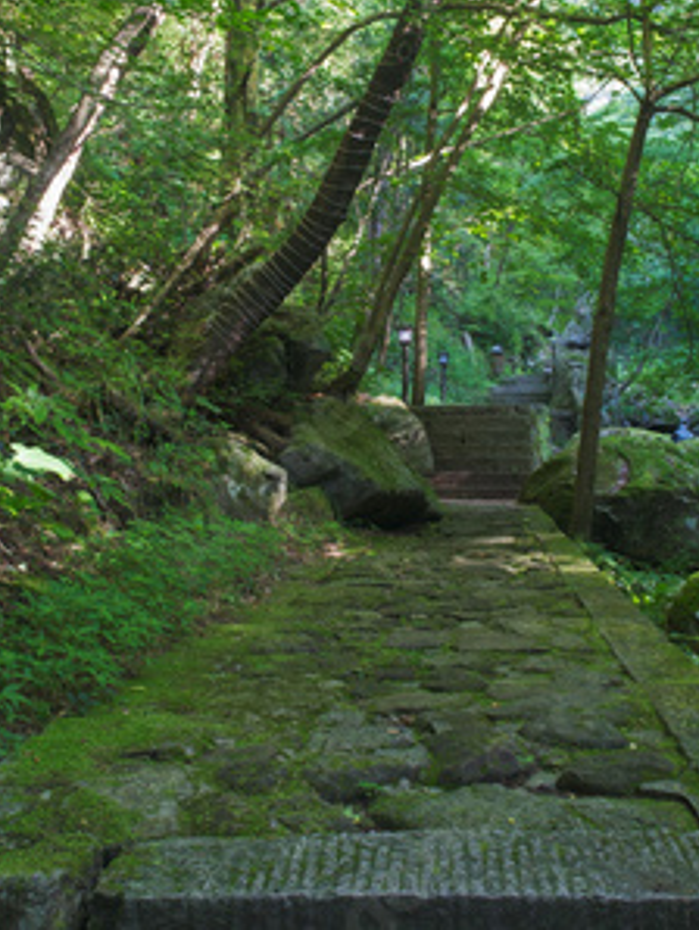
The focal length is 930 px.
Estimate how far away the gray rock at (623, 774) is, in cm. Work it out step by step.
Edges: (558, 774), (675, 773)
Physical size ≈ 33.3 cm
Size in the image = √((675 - 558)² + (774 - 773)²) = 117 px
Depth = focal length · physical size / size in the image = 930 · 33.3 / 117 = 264.7 cm
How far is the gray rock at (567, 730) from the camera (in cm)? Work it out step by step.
Edges: (519, 729), (628, 741)
Physical size ≈ 35.9 cm
Size in the image = √((628 - 519)² + (741 - 729)²) = 110 px
Depth = focal length · physical size / size in the image = 930 · 35.9 / 110 = 303.5 cm
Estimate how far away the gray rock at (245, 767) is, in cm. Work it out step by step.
Edges: (213, 773), (285, 773)
Physical size ≈ 20.7 cm
Size in the image = 285 - 213 = 72 px
Depth = focal length · physical size / size in the image = 930 · 20.7 / 72 = 267.4 cm
